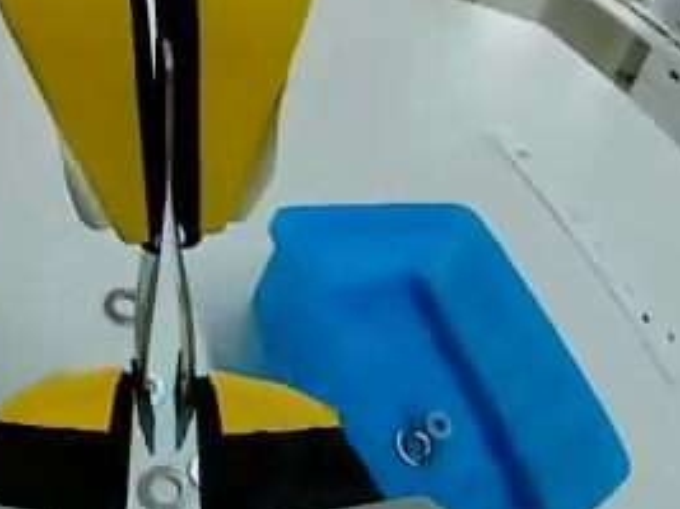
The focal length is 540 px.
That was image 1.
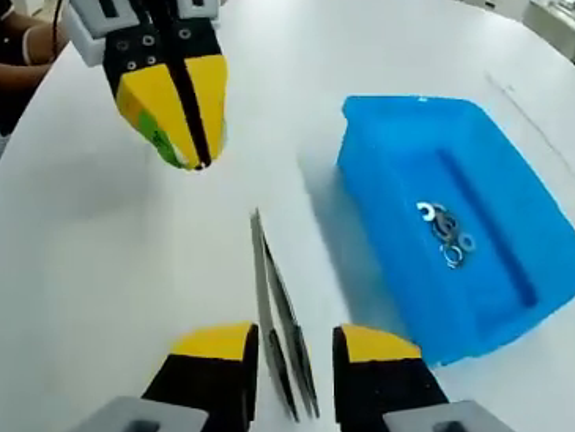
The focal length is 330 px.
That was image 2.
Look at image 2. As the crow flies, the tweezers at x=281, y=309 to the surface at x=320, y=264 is 36 millimetres.
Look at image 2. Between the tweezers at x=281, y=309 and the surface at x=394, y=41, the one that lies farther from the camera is the surface at x=394, y=41.
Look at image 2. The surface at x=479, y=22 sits 599 millimetres from the camera.
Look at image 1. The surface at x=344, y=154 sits 376 millimetres from the camera.
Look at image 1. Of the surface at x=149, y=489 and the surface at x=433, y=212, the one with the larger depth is the surface at x=433, y=212.
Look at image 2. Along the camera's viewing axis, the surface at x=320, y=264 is 186 millimetres out.
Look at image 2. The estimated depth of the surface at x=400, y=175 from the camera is 234 millimetres.
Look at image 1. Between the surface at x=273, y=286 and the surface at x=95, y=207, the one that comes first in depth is the surface at x=95, y=207.
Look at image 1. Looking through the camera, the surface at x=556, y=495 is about 224 millimetres away.
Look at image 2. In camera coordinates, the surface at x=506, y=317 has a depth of 172 millimetres.
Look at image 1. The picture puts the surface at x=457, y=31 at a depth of 745 millimetres.
